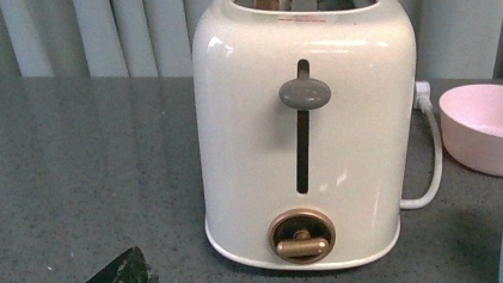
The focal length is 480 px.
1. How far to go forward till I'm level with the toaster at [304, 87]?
about 12.8 cm
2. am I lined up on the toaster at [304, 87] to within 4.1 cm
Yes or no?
yes
